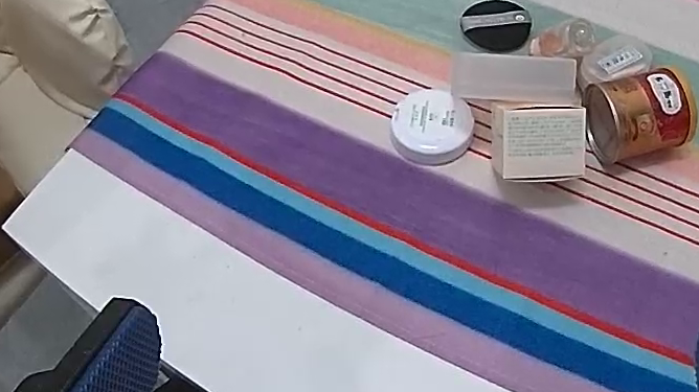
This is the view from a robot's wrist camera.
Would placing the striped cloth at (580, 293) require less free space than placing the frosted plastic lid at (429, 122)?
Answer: no
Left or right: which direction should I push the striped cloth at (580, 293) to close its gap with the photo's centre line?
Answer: left
